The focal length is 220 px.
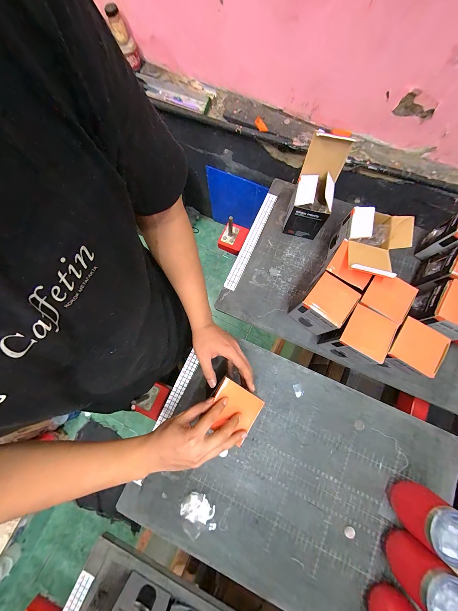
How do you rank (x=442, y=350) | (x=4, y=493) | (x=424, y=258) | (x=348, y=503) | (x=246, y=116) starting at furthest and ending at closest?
(x=246, y=116)
(x=424, y=258)
(x=348, y=503)
(x=442, y=350)
(x=4, y=493)

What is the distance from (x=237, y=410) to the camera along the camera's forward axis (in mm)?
409

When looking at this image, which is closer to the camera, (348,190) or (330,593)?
(330,593)

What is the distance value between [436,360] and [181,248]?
0.524 meters

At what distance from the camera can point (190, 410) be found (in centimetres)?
38.3

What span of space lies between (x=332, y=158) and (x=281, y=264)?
26.0cm

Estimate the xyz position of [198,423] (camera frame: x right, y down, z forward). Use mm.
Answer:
(-48, 187, 354)

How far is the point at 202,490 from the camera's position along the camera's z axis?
18.90 inches

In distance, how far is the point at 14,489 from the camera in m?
0.272

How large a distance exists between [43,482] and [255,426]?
1.252ft

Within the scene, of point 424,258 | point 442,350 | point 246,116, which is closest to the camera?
point 442,350

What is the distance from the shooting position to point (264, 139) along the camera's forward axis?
0.903 meters

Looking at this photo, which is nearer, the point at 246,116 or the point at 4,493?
the point at 4,493

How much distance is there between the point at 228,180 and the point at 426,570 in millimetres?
1430

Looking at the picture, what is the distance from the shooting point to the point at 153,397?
0.552 m

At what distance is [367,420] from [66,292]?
2.045ft

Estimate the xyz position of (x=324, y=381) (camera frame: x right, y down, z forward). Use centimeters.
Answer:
(22.7, 18.1, 53.1)

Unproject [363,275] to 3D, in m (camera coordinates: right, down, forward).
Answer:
(0.287, -0.063, 0.477)

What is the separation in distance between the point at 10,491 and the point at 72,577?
1.463 m

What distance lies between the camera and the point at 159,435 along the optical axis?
1.175 ft

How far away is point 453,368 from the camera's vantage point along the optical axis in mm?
526

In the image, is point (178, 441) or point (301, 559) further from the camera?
point (301, 559)

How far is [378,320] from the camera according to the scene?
17.81 inches
